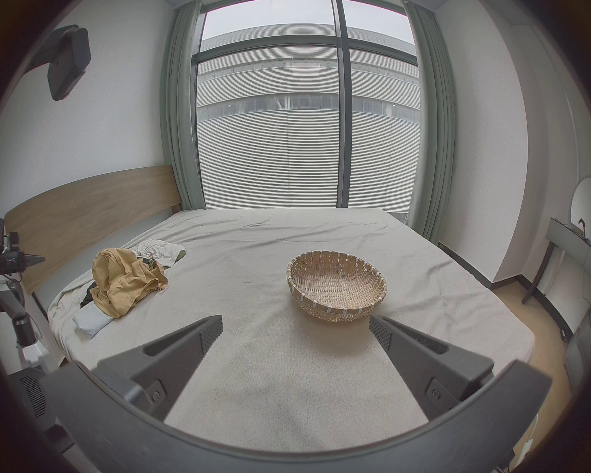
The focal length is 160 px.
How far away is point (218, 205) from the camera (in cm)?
151.7

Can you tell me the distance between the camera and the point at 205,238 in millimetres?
822

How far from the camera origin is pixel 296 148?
4.328 feet

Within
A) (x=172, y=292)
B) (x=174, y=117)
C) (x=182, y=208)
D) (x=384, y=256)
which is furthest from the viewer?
(x=182, y=208)

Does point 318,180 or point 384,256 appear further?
point 318,180

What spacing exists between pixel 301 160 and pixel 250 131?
1.779 feet

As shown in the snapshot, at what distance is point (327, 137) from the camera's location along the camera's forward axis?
127.7 centimetres

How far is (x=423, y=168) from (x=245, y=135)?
1.633 m

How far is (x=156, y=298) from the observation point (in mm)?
411

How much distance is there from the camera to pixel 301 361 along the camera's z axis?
0.902 feet

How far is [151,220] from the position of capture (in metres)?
1.095

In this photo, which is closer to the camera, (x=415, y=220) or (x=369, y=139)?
(x=369, y=139)

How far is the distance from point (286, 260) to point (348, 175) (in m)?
1.054

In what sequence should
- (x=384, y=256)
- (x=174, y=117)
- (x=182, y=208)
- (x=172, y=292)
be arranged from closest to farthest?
(x=172, y=292)
(x=384, y=256)
(x=174, y=117)
(x=182, y=208)

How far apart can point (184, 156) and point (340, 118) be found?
1440 millimetres

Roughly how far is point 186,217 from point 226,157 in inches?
26.00

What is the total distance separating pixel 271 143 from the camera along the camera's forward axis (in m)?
1.300

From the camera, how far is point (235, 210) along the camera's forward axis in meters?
1.367

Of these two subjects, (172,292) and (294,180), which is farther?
(294,180)

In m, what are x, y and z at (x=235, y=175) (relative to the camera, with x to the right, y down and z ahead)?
(-0.565, -0.586, 1.412)

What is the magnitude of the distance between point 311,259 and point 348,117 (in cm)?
126.7

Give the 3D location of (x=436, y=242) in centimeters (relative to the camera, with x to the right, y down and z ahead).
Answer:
(146.5, 5.4, 130.9)

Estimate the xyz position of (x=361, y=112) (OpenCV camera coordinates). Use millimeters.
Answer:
(563, -1060, 1082)
